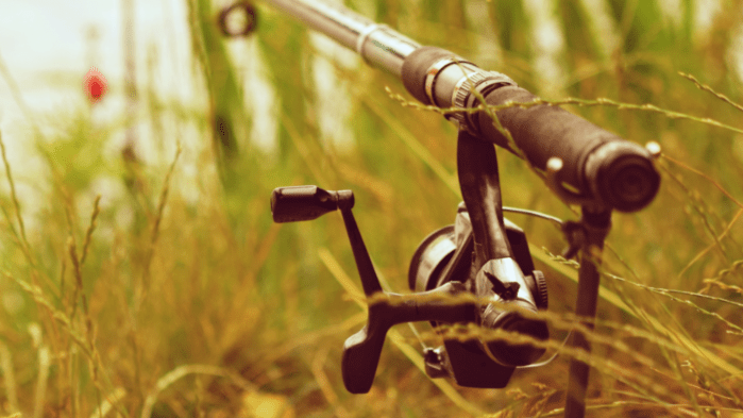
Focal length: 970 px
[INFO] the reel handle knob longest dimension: 34 mm
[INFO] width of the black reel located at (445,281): 105 mm
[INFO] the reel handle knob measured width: 14 mm
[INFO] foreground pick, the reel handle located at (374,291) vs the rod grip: The rod grip
